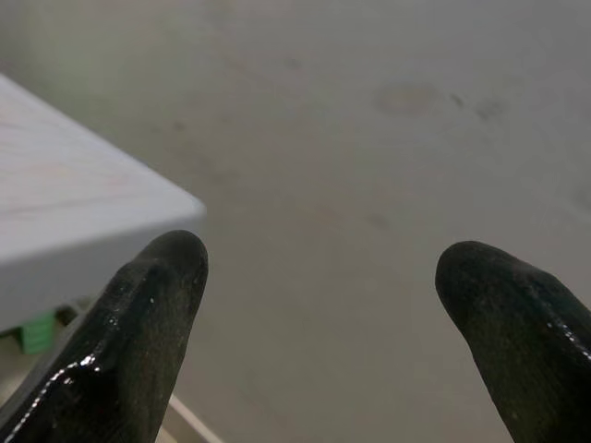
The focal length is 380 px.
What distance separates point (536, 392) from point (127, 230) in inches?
8.29

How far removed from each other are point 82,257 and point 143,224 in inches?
1.62

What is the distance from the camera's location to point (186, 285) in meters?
0.084

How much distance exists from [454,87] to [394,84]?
71mm

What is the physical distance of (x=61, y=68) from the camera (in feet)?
2.937

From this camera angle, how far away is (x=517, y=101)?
16.09 inches

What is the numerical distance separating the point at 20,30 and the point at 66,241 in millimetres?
1036

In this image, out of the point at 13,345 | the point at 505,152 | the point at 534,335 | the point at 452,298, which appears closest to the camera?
the point at 534,335

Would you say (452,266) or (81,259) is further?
(81,259)

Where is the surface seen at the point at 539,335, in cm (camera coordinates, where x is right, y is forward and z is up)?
(4.2, 6.5, -2.0)

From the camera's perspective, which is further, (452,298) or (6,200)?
(6,200)

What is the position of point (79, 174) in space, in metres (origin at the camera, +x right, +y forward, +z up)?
(-0.148, 0.251, 0.030)

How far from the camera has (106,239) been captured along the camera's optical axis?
207 millimetres

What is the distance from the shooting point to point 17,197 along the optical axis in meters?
0.203

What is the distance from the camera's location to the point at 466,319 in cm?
8.8

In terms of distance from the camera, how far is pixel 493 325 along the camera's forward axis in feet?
0.254

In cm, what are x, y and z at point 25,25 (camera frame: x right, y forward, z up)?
(-66.8, 90.9, 47.2)

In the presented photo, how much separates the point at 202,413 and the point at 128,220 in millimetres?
711

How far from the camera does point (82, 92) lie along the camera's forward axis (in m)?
0.887

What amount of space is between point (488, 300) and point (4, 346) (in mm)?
1089

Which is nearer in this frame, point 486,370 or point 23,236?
point 486,370

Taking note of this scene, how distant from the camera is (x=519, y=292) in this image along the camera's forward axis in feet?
0.239

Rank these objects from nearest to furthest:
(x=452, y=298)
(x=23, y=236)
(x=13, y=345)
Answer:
1. (x=452, y=298)
2. (x=23, y=236)
3. (x=13, y=345)
